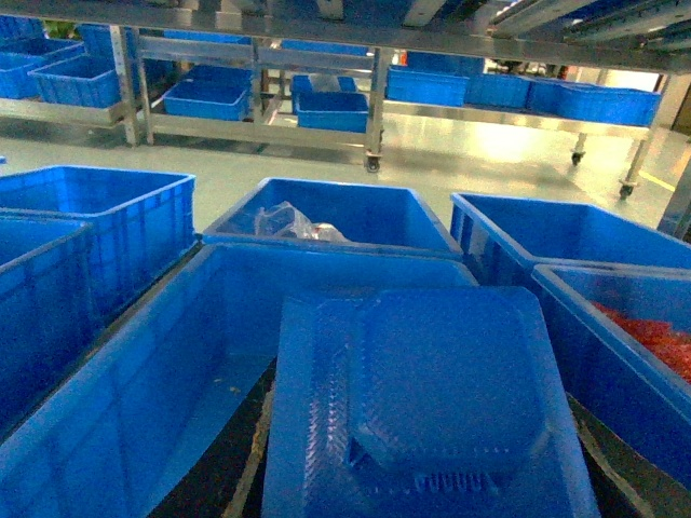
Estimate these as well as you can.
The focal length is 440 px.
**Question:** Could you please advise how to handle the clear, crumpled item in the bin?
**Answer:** Gently, with a light grip.

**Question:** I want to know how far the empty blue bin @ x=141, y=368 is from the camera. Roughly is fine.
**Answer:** 338 mm

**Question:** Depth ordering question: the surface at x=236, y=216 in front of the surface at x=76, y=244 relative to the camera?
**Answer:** no

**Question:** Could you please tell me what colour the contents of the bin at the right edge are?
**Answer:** Red.

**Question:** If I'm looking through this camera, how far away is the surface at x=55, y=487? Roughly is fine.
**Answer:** 239 mm

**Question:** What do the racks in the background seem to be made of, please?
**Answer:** They seem to be made of metal.

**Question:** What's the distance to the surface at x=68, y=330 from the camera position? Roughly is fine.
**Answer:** 538 mm

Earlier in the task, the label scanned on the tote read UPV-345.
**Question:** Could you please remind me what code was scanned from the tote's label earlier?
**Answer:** UPV-345

